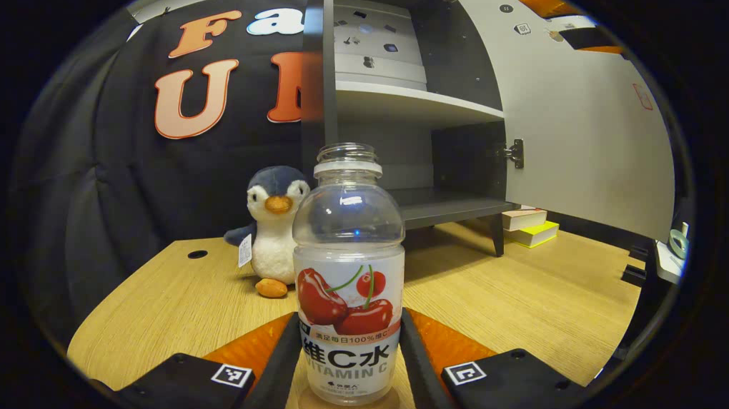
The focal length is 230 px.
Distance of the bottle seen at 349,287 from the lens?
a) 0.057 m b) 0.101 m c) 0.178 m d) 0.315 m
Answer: b) 0.101 m
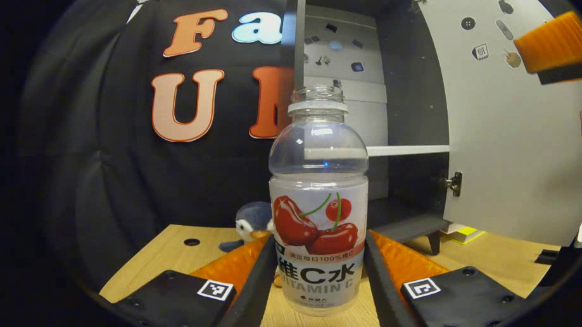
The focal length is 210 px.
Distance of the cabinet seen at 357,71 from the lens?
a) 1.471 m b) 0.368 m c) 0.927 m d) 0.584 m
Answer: d) 0.584 m
